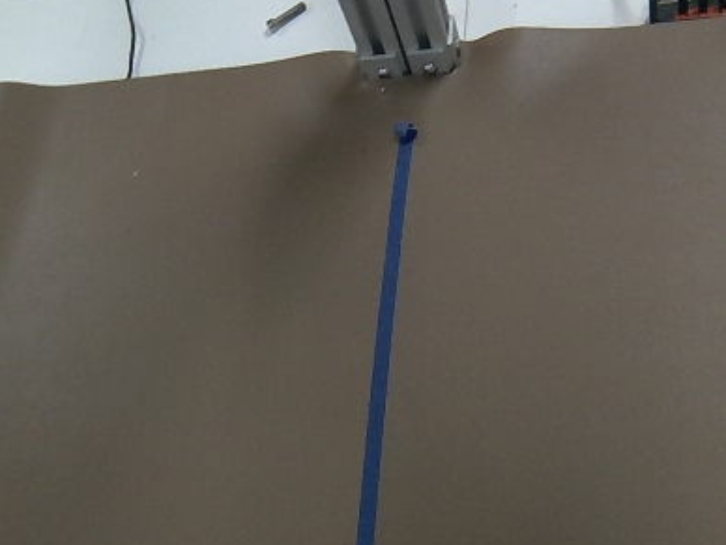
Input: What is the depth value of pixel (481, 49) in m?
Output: 0.611
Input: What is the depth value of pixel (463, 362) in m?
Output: 0.500
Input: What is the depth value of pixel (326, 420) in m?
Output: 0.505
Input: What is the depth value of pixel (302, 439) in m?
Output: 0.503
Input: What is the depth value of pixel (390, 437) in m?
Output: 0.489
